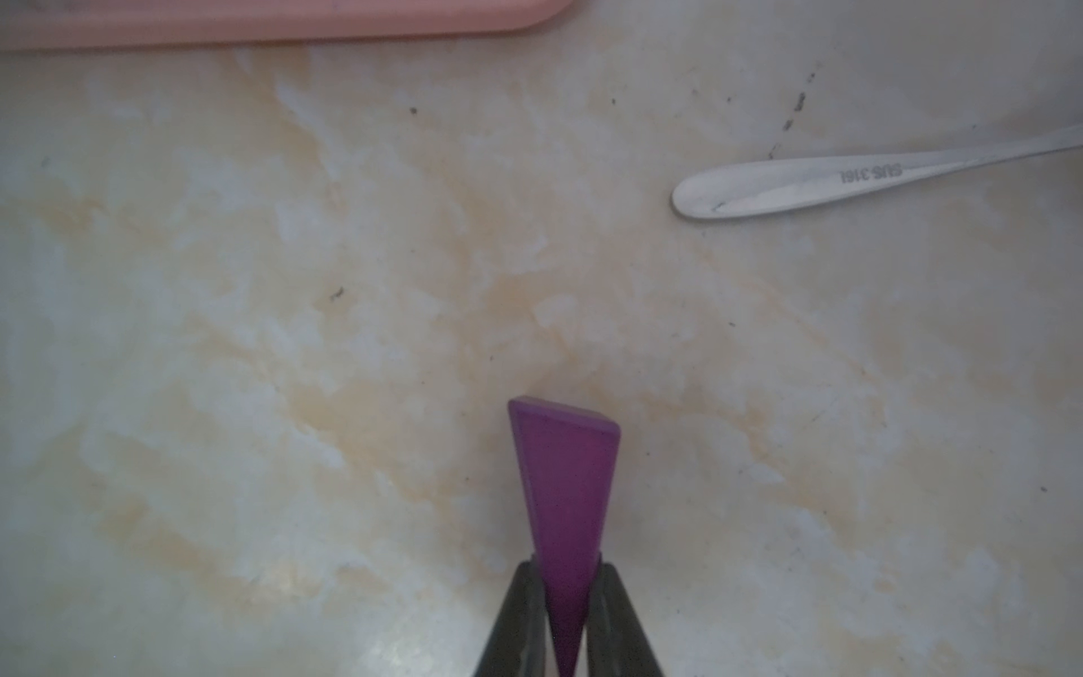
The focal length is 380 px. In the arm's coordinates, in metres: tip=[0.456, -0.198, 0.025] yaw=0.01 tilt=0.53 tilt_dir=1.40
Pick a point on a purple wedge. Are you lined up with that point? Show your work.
Purple wedge: at (566, 498)
Going straight down, the gripper lands at: (555, 573)
Offset right in the picture ~ 0.002 m
Offset up in the picture ~ 0.020 m
Picture right, in the arm's axes = (cos(yaw), sin(yaw)) = (cos(0.01), sin(0.01)) = (1.000, 0.010)
Picture up, in the arm's axes = (-sin(yaw), cos(yaw)) = (-0.010, 1.000)
Move = offset right * picture right + offset up * picture up = 0.002 * (1.000, 0.010) + 0.020 * (-0.010, 1.000) = (0.002, 0.020) m
New position = tip + move = (0.456, -0.198) + (0.002, 0.020) = (0.458, -0.178) m
Length of the move = sqrt(0.002**2 + 0.020**2) = 0.02010 m
Lined up (within 0.02 m)? 0.02010 >= 0.02, so no
